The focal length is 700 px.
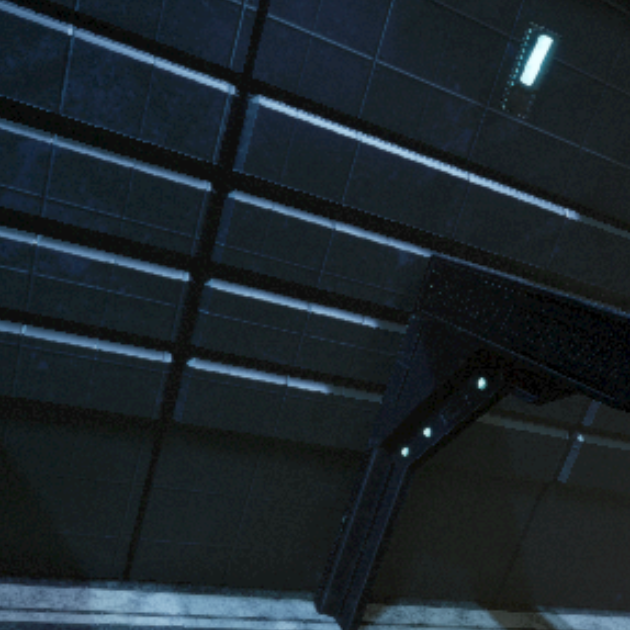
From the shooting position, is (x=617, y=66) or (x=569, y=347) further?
(x=617, y=66)

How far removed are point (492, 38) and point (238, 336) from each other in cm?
437

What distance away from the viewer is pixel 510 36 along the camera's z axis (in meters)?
8.69

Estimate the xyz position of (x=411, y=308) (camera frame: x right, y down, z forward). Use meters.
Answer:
(1.17, -0.01, 8.78)

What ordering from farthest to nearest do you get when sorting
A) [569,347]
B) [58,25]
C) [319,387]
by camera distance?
[319,387]
[58,25]
[569,347]

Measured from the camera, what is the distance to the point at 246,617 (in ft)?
27.8

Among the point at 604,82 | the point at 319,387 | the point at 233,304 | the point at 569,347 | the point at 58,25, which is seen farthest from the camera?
the point at 604,82

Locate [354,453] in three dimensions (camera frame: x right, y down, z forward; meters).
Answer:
(0.51, 1.85, 9.06)

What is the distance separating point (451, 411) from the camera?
7.91 metres

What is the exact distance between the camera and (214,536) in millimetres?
8746

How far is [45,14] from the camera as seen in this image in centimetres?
715

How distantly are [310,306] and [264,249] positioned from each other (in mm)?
886

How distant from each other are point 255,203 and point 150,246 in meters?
1.22

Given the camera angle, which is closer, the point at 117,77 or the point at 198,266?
the point at 117,77

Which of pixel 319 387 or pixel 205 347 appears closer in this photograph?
pixel 205 347

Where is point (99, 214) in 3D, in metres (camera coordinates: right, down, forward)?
(-2.16, -0.94, 7.26)

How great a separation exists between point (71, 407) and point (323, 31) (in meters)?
4.74

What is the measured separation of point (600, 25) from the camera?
907 cm

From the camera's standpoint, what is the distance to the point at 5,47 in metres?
6.70

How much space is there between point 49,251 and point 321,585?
17.9ft

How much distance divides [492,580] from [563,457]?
7.39ft

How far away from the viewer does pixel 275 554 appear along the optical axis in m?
9.14

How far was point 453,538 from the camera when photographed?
10195mm
